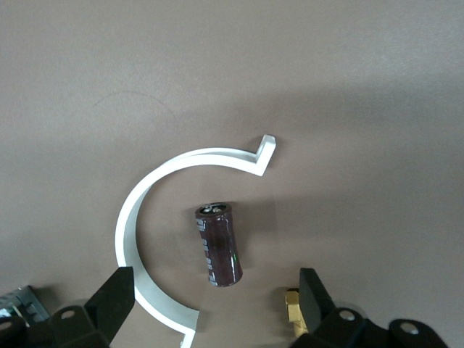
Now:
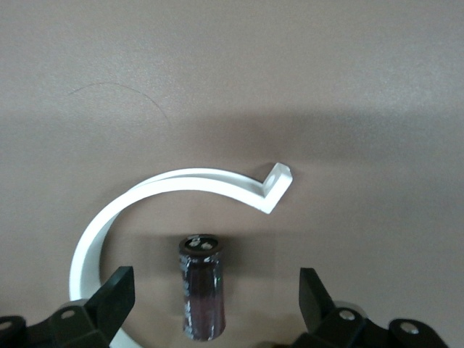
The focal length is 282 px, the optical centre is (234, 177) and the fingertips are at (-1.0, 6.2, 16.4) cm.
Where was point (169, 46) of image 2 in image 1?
[164, 54]
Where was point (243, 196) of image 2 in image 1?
[238, 165]
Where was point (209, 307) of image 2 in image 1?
[225, 258]
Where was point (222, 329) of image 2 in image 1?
[241, 275]
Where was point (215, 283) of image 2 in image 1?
[228, 238]
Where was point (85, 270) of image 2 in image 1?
[126, 243]
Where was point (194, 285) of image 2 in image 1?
[211, 241]
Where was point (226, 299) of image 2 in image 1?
[240, 253]
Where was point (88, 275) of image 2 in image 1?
[129, 246]
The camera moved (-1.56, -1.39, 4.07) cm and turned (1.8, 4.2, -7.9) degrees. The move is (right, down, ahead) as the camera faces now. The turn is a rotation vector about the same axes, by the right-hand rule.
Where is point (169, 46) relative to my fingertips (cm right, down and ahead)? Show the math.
Same point in image 1: (164, 54)
Lens distortion: small
With the camera's turn undone = (164, 54) rotated by (-1.8, -4.2, 7.9) degrees = (160, 52)
Parallax in x = 160 - 169 = -9 px, too small to triangulate
Depth ≈ 16.6 cm
Right of the camera = (x - centre x) * depth / focal length = (169 - 234) * 16.6 / 282 = -3.8 cm
Down from the camera = (y - centre y) * depth / focal length = (46 - 177) * 16.6 / 282 = -7.7 cm
From the fingertips = (right, down, depth) - fingertips = (-3.8, -7.7, 16.6) - (-1.0, 6.2, 16.4) = (-2.8, -13.9, 0.2) cm
Would closing now pinch that exact spot? no
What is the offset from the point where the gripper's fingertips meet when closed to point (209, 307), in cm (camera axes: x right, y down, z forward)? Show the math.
Same point in image 1: (225, 258)
Lens distortion: small
With the camera's turn undone = (225, 258) rotated by (-1.8, -4.2, 7.9) degrees = (192, 265)
Parallax in y = 265 - 307 = -42 px
Pixels from centre = 265 - 177 = 88 px
Depth = (focal length * move down - pixels from centre * move ahead) / parallax = (282 * (-1.39) - 88 * 4.07) / (-42) = (-391.98 - 358.16) / (-42) = -750.14 / (-42) = 17.9 cm
Right of the camera = (x - centre x) * depth / focal length = (209 - 234) * 17.9 / 282 = -1.6 cm
Down from the camera = (y - centre y) * depth / focal length = (307 - 177) * 17.9 / 282 = 8.3 cm
From the fingertips = (right, down, depth) - fingertips = (-1.6, 8.3, 17.9) - (-1.0, 6.2, 16.4) = (-0.6, 2.1, 1.5) cm
Would closing now pinch that exact spot? no
